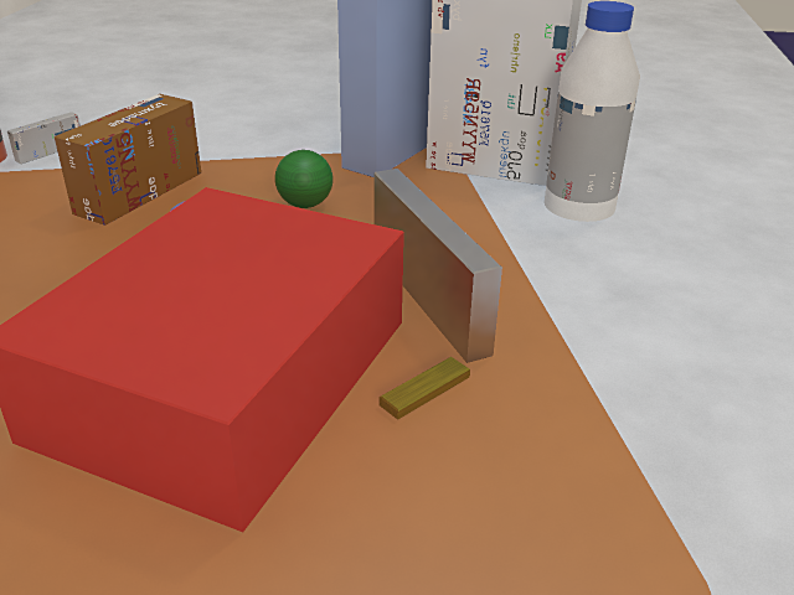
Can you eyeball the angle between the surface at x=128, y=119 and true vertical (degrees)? 89
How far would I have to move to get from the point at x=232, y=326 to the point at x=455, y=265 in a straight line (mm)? 129
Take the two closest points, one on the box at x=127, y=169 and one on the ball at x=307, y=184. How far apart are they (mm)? 82
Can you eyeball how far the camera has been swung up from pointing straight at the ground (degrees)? 57
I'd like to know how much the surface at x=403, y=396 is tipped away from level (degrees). 0
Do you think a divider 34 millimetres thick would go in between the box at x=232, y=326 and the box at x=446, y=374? no
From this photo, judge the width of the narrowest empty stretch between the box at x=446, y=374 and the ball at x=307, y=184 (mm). 195
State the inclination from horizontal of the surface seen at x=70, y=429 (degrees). 90
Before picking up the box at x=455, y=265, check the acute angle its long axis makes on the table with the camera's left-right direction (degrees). 66
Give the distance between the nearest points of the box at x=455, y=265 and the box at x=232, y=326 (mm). 17
